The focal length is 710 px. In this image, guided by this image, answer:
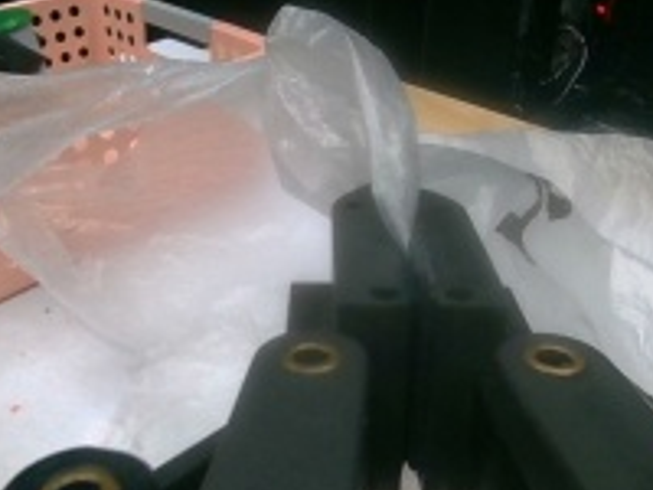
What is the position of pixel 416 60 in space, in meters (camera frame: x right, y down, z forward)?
(0.214, -0.438, 1.672)

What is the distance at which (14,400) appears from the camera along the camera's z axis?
29.6 cm

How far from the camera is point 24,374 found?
30.7 cm

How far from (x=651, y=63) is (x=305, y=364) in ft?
6.271

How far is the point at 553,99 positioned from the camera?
1903 mm

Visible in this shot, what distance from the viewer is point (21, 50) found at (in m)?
0.341

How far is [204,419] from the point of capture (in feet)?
0.931

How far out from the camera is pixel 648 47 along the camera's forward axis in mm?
1735

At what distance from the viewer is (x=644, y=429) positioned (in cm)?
6.3

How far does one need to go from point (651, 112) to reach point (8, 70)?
1754 mm

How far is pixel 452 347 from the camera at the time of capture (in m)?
0.081

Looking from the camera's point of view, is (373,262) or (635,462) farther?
(373,262)

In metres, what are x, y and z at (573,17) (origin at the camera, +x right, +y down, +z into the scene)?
(0.644, -0.593, 1.824)

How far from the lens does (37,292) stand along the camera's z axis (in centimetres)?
35.3

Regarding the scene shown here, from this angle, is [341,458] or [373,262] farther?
[373,262]

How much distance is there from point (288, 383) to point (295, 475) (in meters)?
0.013

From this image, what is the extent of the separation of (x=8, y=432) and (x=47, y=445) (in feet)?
0.065

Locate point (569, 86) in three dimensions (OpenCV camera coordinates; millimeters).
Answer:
(654, -426, 1884)
